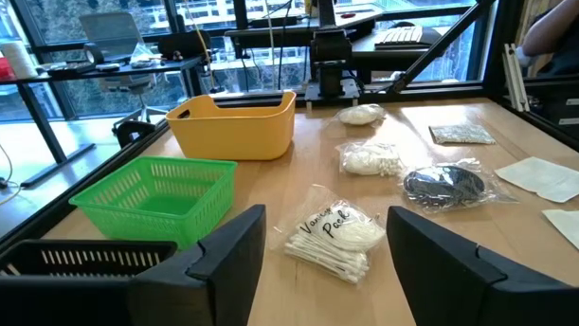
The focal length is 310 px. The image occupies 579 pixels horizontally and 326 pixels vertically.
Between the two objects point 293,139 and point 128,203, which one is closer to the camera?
point 128,203

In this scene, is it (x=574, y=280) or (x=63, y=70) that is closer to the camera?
(x=574, y=280)

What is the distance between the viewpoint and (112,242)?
0.269 metres

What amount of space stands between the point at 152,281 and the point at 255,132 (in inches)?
17.00

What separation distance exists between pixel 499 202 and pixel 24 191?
9.927 feet

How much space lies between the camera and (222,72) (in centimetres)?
295.0

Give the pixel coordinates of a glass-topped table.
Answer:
[125,68]

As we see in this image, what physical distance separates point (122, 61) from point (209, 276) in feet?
7.834

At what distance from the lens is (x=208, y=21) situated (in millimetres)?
2871

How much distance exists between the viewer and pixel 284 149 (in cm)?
50.2

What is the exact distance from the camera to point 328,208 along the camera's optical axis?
0.336 metres

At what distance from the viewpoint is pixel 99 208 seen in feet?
1.057

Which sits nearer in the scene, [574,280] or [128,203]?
[574,280]

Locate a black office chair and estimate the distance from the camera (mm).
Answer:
(119, 39), 2544 mm

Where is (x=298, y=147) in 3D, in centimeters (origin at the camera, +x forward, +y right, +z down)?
(53.3, 1.5, -2.7)

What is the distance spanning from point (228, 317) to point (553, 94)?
0.853 m

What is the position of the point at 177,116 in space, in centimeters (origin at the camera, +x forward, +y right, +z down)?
(52.8, -19.0, -8.0)

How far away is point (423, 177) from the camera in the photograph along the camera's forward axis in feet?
1.277

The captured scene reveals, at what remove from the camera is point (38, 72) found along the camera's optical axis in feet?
6.456
